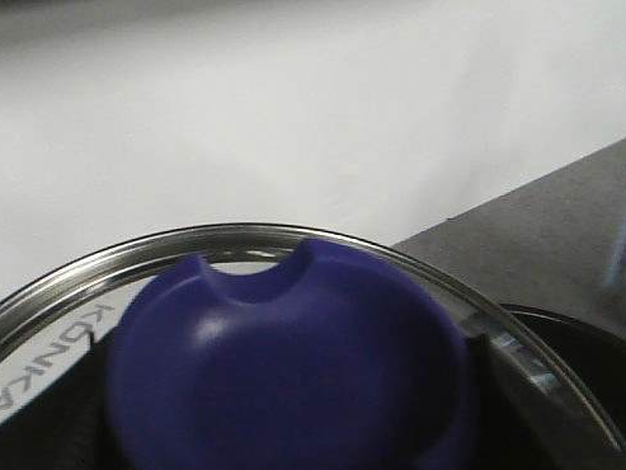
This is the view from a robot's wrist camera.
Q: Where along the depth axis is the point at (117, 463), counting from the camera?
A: 9.8 centimetres
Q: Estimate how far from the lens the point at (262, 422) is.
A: 10.4 centimetres
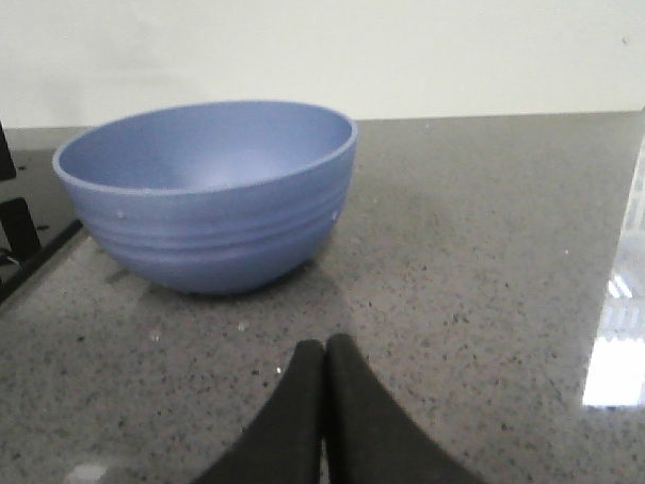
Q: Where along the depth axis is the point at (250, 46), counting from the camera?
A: 53.1 centimetres
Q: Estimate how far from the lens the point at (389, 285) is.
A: 27.1 centimetres
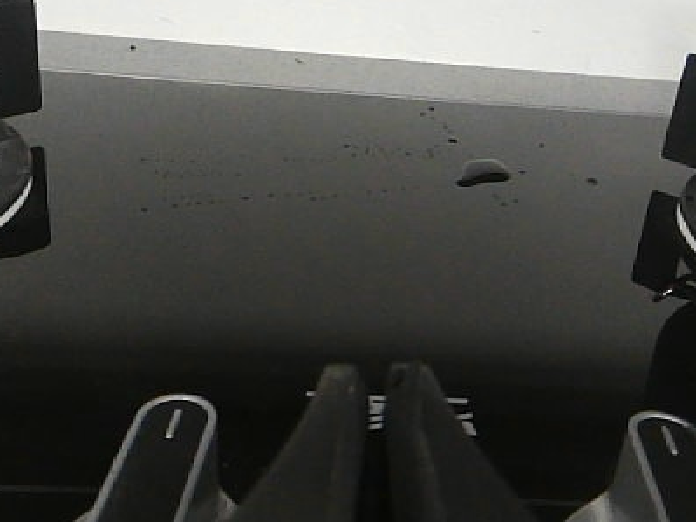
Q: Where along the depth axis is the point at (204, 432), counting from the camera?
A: 16.5 centimetres
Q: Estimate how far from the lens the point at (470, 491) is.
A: 8.4 centimetres
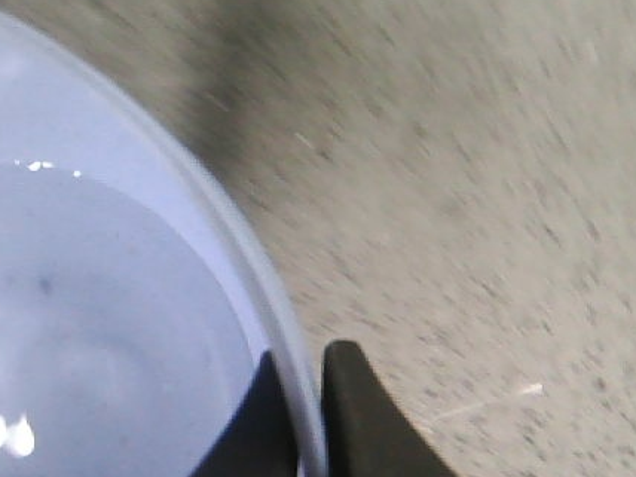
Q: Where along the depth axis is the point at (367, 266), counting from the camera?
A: 23.5 centimetres
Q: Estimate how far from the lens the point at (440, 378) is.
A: 23.1 centimetres
